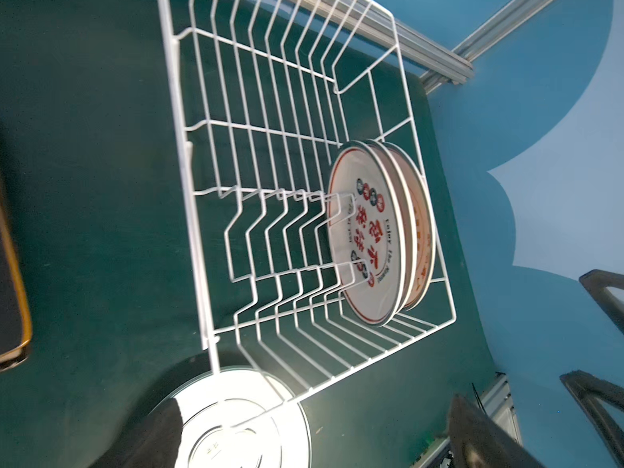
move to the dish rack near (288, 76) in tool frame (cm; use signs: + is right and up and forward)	(-3, 13, 41)
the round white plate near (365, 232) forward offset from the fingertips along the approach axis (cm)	24
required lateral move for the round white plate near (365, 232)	right
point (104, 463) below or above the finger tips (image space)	below
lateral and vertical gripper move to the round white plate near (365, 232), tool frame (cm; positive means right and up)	(7, -4)
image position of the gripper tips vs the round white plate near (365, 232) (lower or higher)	lower
